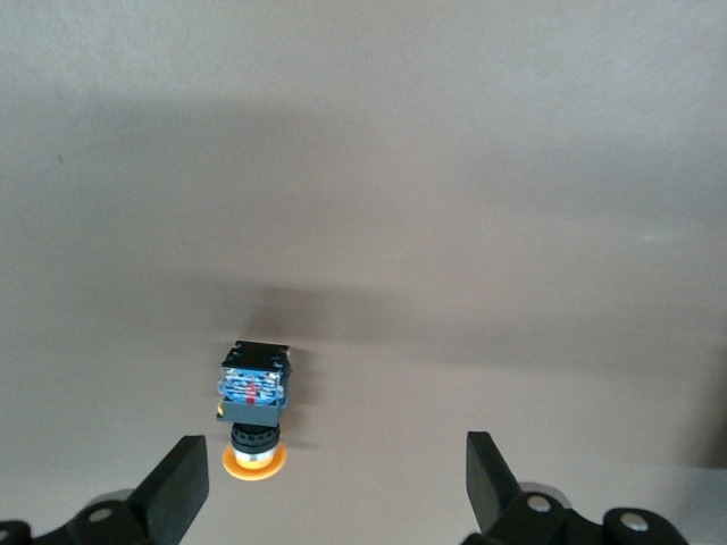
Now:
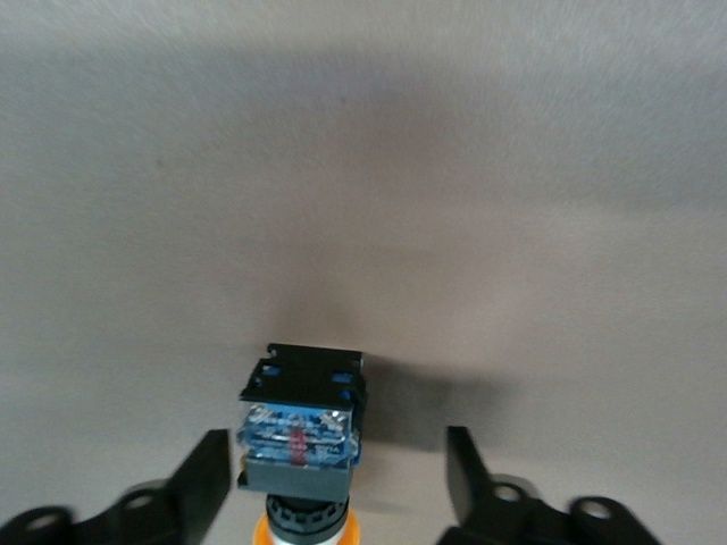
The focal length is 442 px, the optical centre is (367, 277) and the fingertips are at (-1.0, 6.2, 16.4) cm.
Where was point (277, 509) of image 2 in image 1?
[238, 433]
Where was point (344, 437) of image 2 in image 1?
[275, 387]
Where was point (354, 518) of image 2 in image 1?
[284, 448]
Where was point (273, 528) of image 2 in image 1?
[235, 445]
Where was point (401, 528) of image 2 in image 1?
[314, 459]
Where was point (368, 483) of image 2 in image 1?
[293, 427]
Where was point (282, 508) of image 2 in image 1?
[240, 432]
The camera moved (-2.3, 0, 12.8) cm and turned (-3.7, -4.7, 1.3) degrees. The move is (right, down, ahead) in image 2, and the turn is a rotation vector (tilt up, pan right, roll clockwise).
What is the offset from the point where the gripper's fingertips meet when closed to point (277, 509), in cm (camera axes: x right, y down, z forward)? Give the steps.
Match in image 1: (238, 433)
Lens distortion: small
Corrected for the turn = (238, 433) rotated by (3.7, 4.7, -1.3) degrees = (282, 401)
Disparity in y = 401 − 509 = -108 px
Pixels from centre = 401 − 277 = 124 px
Depth = (focal length × move down − pixels from centre × move ahead) ÷ disparity = (442 × 0 − 124 × 12.8) ÷ (-108) = (0 − 1587.2) ÷ (-108) = -1587.2 ÷ (-108) = 14.7 cm
Right of the camera = (x − centre x) × depth ÷ focal length = (277 − 367) × 14.7 ÷ 442 = -3.0 cm
Down from the camera = (y − centre y) × depth ÷ focal length = (509 − 277) × 14.7 ÷ 442 = 7.7 cm
Offset = (right, down, depth) − fingertips = (-3.0, 7.7, 14.7) − (-1.0, 6.2, 16.4) = (-2.0, 1.5, -1.7) cm
Between the fingers? maybe
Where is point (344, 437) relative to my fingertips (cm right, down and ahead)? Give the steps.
Match in image 1: (275, 387)
Lens distortion: small
Corrected for the turn = (275, 387) rotated by (3.7, 4.7, -1.3) degrees = (315, 357)
Disparity in y = 357 − 437 = -80 px
Pixels from centre = 357 − 277 = 80 px
Depth = (focal length × move down − pixels from centre × move ahead) ÷ disparity = (442 × 0 − 80 × 12.8) ÷ (-80) = (0 − 1024) ÷ (-80) = -1024 ÷ (-80) = 12.8 cm
Right of the camera = (x − centre x) × depth ÷ focal length = (344 − 367) × 12.8 ÷ 442 = -0.7 cm
Down from the camera = (y − centre y) × depth ÷ focal length = (437 − 277) × 12.8 ÷ 442 = 4.6 cm
Offset = (right, down, depth) − fingertips = (-0.7, 4.6, 12.8) − (-1.0, 6.2, 16.4) = (0.3, -1.6, -3.6) cm
Between the fingers? no
